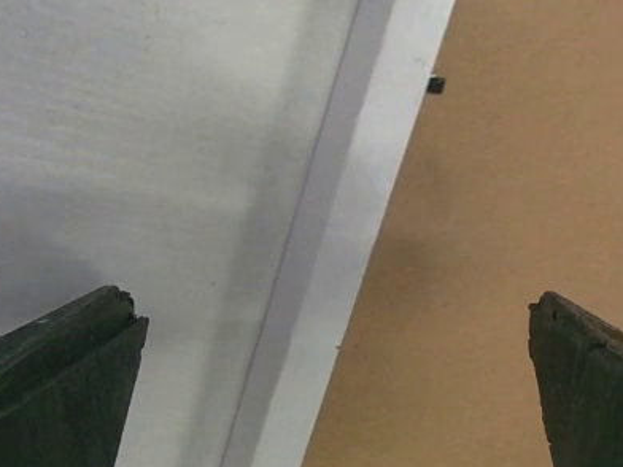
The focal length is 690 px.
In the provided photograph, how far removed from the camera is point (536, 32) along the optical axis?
177 millimetres

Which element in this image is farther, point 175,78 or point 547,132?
point 547,132

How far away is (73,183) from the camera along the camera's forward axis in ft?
0.479

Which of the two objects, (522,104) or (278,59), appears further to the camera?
(522,104)

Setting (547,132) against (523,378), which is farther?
(523,378)

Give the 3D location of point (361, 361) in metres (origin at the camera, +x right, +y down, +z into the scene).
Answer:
(0.015, 0.037, 0.197)

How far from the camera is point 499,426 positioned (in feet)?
0.768

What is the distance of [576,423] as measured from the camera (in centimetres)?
11.4

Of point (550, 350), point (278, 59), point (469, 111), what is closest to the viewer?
point (550, 350)

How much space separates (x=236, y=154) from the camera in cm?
15.8

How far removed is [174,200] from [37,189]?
0.028 meters

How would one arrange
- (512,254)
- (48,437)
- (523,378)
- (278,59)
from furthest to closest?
(523,378) → (512,254) → (278,59) → (48,437)

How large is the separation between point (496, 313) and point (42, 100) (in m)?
0.143

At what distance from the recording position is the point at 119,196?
151mm

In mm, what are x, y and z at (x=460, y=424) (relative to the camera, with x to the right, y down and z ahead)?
(49, 63, 225)

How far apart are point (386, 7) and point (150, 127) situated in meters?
0.060

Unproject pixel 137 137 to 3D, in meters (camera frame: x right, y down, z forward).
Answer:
(-0.036, -0.020, 0.148)

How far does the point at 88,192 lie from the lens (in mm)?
148

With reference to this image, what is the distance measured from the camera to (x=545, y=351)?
0.134m

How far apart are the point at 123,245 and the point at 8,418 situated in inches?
2.49

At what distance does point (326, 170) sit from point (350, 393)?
0.229 ft

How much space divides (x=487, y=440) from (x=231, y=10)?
16.7 cm

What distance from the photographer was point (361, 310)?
190 millimetres
